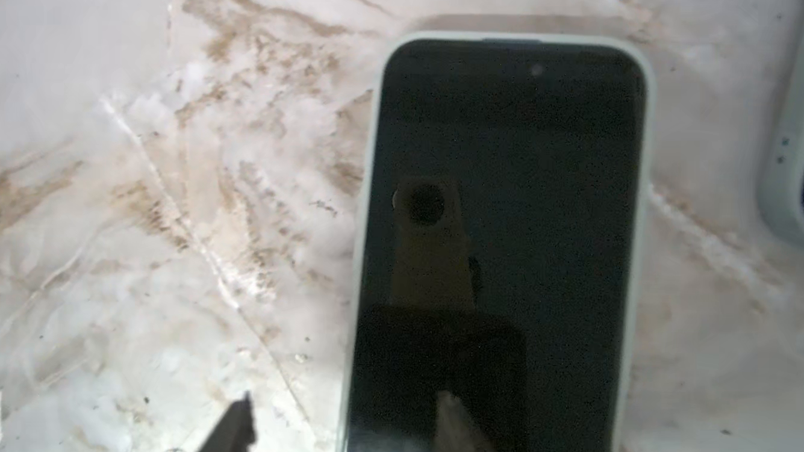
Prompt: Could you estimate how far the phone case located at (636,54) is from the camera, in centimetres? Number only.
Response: 11

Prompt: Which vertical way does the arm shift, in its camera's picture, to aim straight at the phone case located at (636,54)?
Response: up

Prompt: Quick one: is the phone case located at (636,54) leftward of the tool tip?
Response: no

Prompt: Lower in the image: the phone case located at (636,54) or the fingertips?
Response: the fingertips

